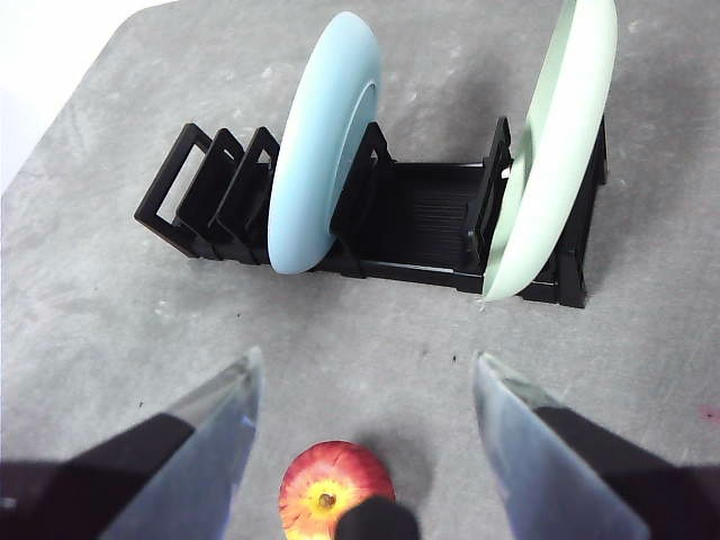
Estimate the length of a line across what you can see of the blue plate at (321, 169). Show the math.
Actual span: about 18.2 cm
Opposite edges: (278, 273), (365, 22)
Span in pixels = sqrt((365 - 278)^2 + (273 - 22)^2) = 266 px
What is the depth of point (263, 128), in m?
0.478
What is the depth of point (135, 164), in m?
0.665
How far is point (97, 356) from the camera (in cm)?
52.4
